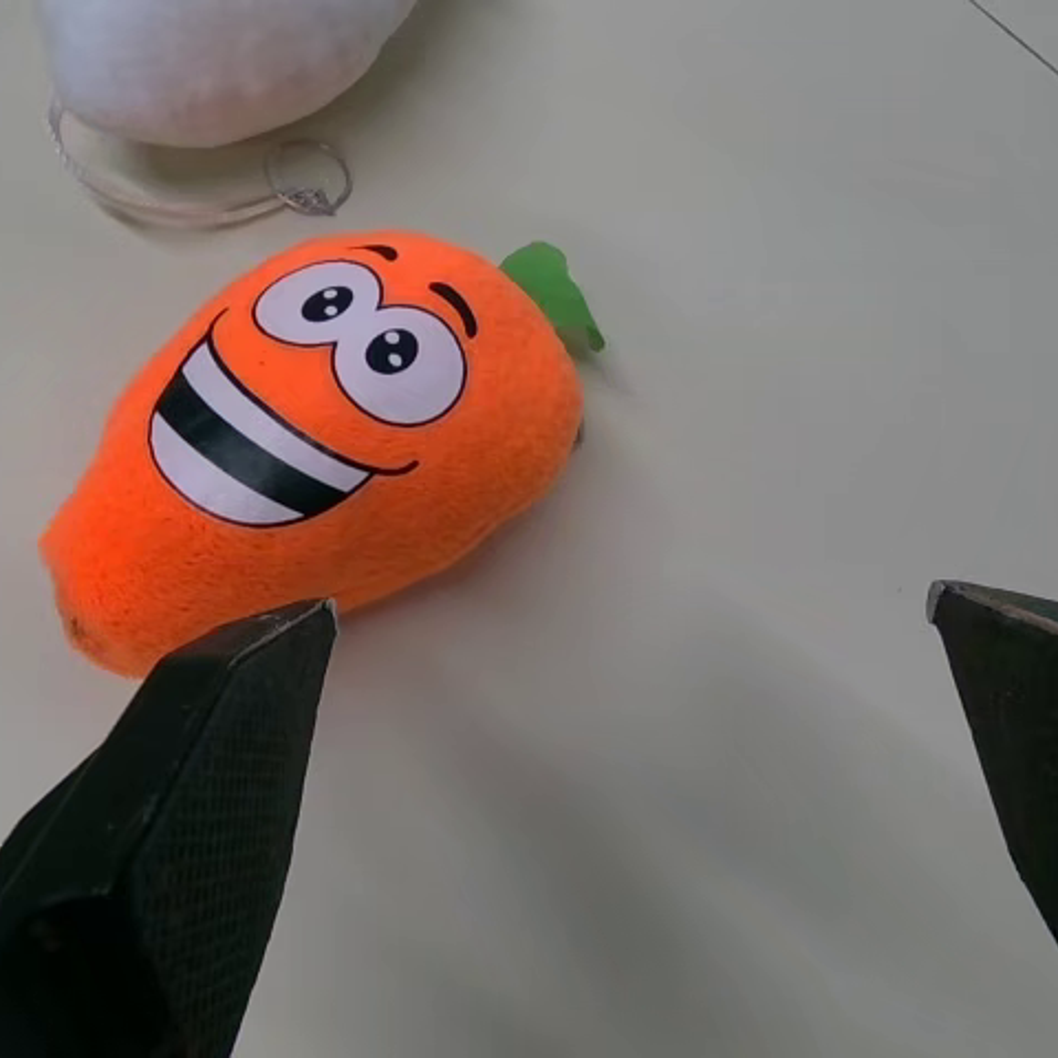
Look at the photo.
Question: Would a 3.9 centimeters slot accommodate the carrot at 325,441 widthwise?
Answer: No

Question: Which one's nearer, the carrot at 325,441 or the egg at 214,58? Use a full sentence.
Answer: Of the carrot at 325,441 and the egg at 214,58, the shallower in depth is the carrot.

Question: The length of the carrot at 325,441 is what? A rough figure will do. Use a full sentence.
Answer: The longest measurement of the carrot at 325,441 is around 10 centimeters.

